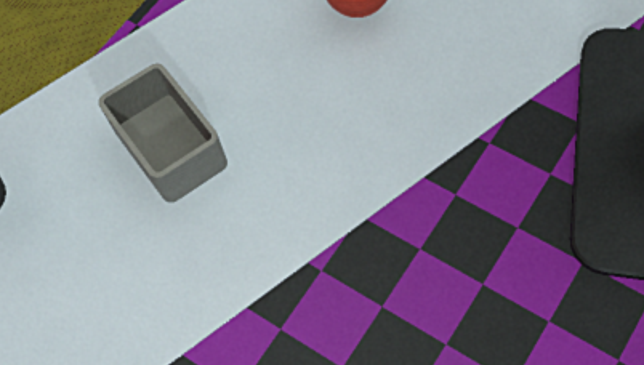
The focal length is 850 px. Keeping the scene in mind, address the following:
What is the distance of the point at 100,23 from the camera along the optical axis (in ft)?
5.670

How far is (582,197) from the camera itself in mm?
634

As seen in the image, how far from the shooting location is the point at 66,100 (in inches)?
28.61

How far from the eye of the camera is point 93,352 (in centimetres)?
62.1

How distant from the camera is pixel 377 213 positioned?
2.147ft

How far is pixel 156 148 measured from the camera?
0.694m

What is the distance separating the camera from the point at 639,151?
0.648 m

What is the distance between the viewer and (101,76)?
2.412 ft
